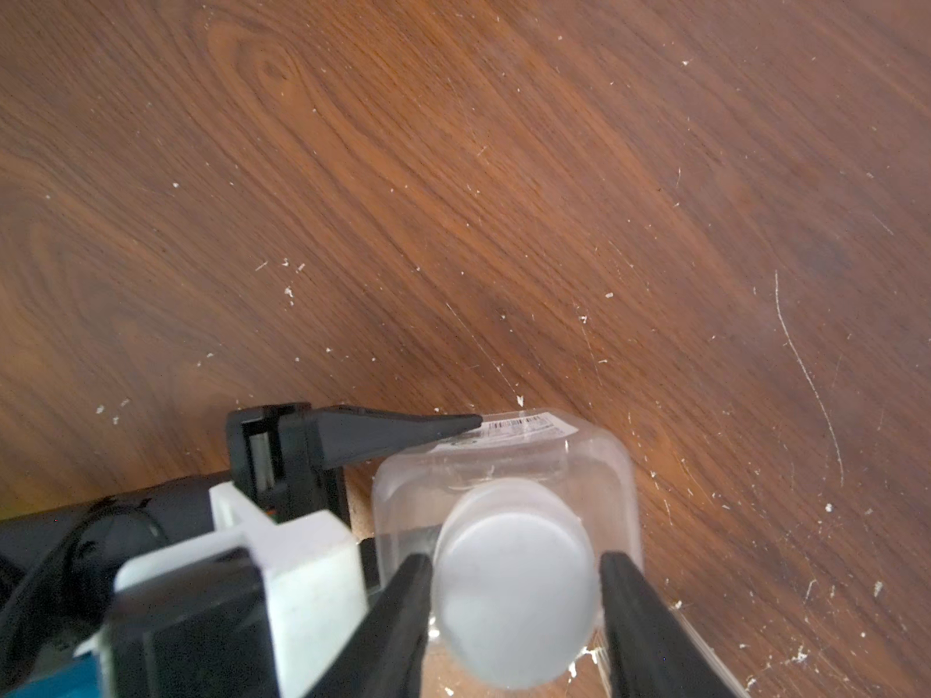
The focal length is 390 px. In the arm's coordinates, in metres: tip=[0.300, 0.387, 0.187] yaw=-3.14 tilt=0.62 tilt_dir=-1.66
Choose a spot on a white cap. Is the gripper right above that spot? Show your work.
White cap: pixel (515, 604)
Spot straight below the gripper: (503, 574)
Offset right in the picture ≈ 0.002 m
Offset up in the picture ≈ -0.004 m
Picture right, in the arm's axes = (cos(yaw), sin(yaw)) = (cos(-3.14), sin(-3.14)) = (-1.000, -0.002)
Picture up, in the arm's axes = (-sin(yaw), cos(yaw)) = (0.002, -1.000)
Move = offset right × picture right + offset up × picture up = 0.002 × (-1.000, -0.002) + (-0.004) × (0.002, -1.000) = (-0.002, 0.004) m
New position = tip + move = (0.300, 0.387) + (-0.002, 0.004) = (0.298, 0.391) m
Length of the move = √((-0.002)² + 0.004²) = 0.004 m
Lined up (within 0.02 m)? 0.004 < 0.02, so yes
